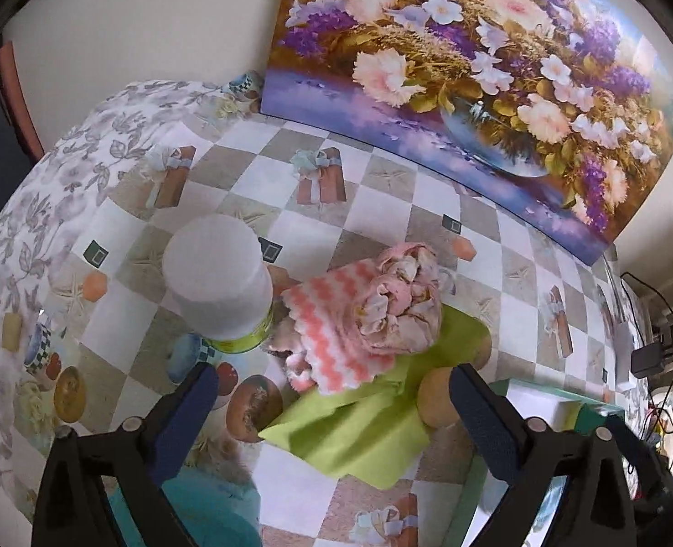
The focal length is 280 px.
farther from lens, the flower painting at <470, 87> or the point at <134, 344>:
The flower painting at <470, 87>.
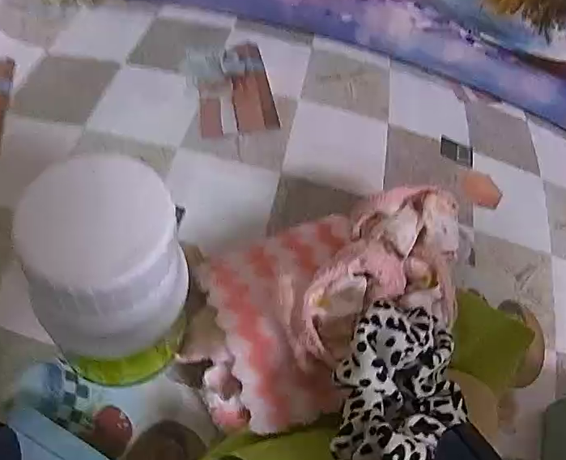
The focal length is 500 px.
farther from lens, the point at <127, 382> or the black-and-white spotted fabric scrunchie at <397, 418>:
The point at <127, 382>.
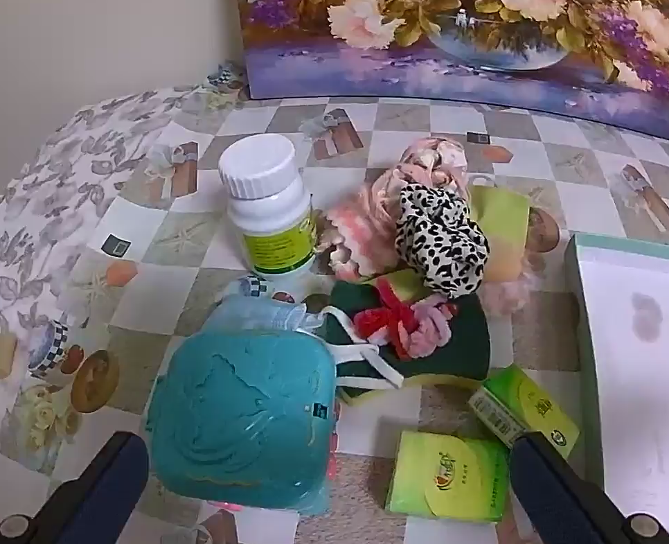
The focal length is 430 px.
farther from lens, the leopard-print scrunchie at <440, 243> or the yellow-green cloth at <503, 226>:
The yellow-green cloth.
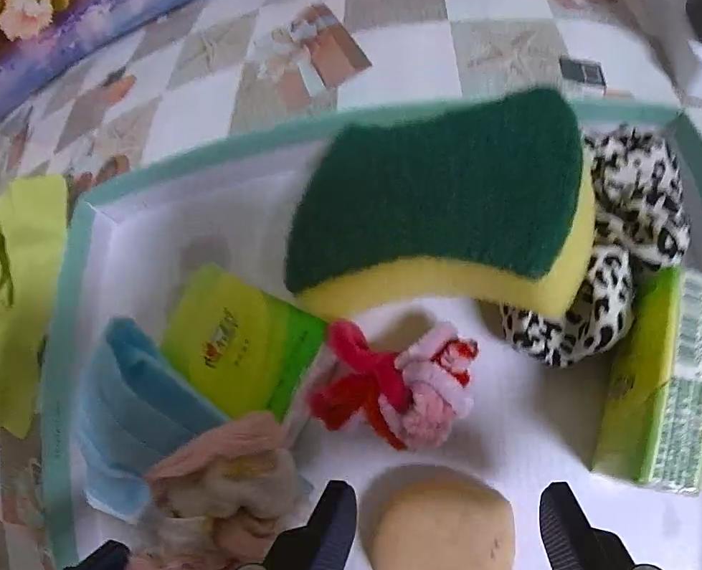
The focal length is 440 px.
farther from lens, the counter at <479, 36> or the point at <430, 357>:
The counter at <479, 36>.
